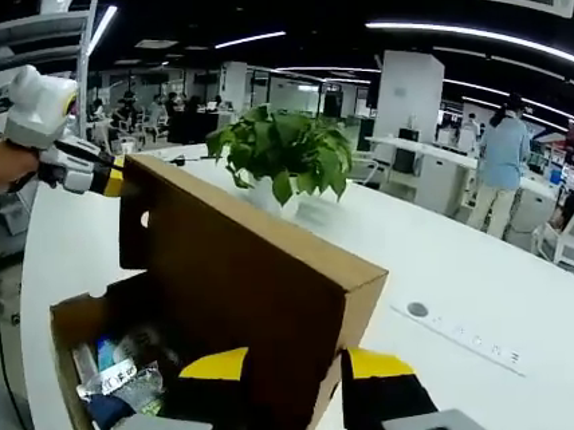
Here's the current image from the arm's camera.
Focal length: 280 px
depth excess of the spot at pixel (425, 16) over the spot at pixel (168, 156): 155 centimeters
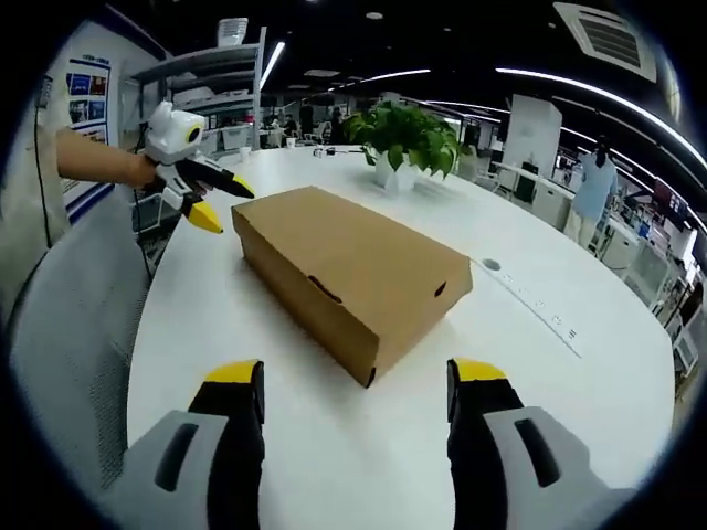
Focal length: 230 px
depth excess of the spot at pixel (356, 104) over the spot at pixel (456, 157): 504 centimeters
